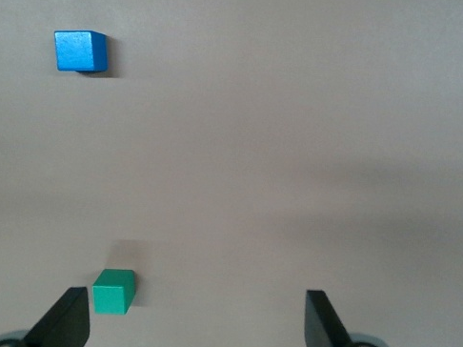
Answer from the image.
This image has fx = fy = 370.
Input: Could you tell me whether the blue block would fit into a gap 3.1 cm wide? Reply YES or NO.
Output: NO
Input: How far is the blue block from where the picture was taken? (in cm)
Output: Close to 47.2 cm.
